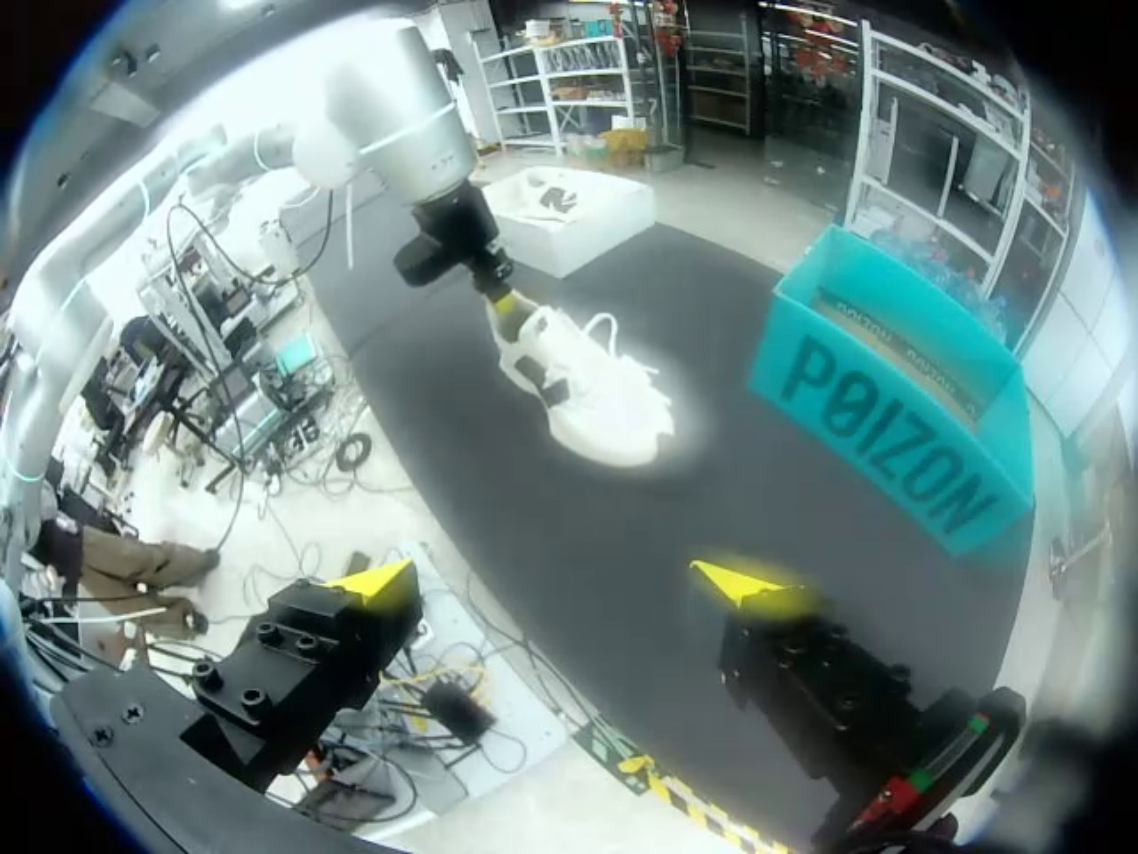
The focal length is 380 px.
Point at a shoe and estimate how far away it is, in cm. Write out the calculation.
Position in the image: (607, 410)
Edge pixels: (533, 311), (648, 461)
Size in pixels = sqrt((648 - 533)^2 + (461 - 311)^2) = 189 px
True size ≈ 20.2 cm
Depth = focal length * true size / size in pixels = 380 * 20.2 / 189 = 40.6 cm
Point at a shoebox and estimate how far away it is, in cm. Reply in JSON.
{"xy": [614, 205], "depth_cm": 61.9}
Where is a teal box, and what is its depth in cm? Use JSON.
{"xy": [875, 360], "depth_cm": 26.2}
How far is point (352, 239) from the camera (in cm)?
107.0
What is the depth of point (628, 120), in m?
2.532
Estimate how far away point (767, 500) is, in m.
0.365
